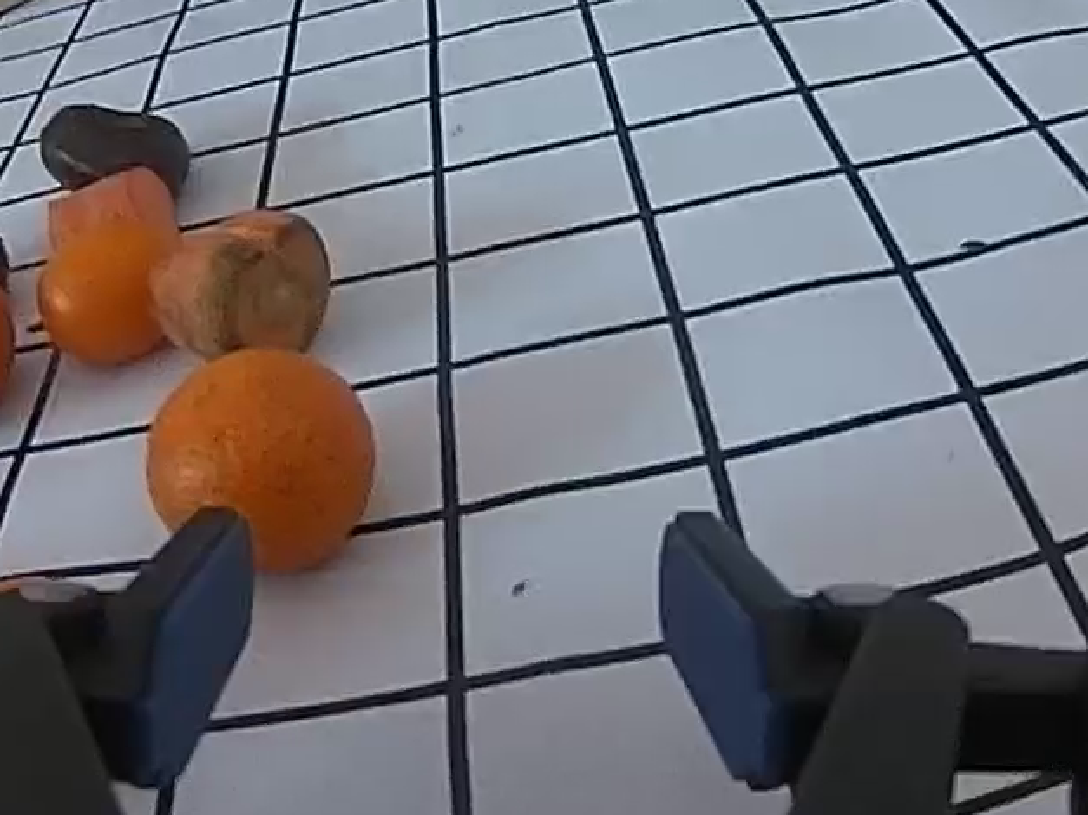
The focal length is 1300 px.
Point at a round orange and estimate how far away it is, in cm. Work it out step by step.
Pixel: (262, 436)
Edges: (161, 406), (368, 500)
Span in pixels = √((368 − 161)² + (500 − 406)²) = 227 px
Real span ≈ 3.8 cm
Distance from the camera = focal length × real span / span in pixels = 1300 × 3.8 / 227 = 21.8 cm
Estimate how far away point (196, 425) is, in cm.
21.0
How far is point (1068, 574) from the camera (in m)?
0.176
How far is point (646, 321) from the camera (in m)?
0.255
